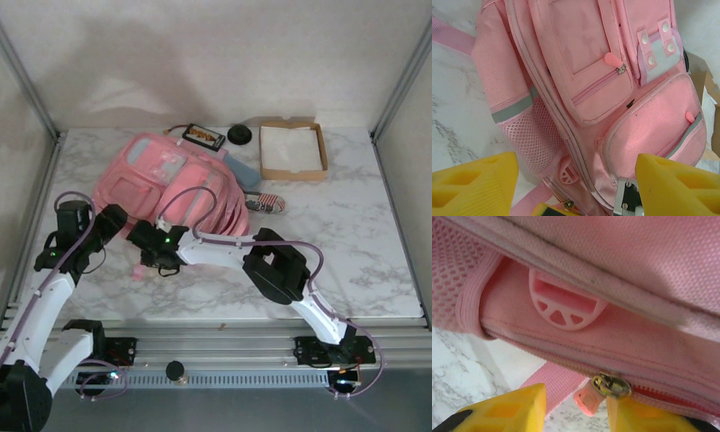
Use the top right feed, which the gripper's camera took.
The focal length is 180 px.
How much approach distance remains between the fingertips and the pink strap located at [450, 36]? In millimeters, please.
128 mm ahead.
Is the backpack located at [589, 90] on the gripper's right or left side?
My answer: right.
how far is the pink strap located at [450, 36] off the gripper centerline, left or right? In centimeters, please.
My estimate is 13.7 cm left.
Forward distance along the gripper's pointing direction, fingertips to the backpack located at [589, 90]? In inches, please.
Close to 4.8 in.
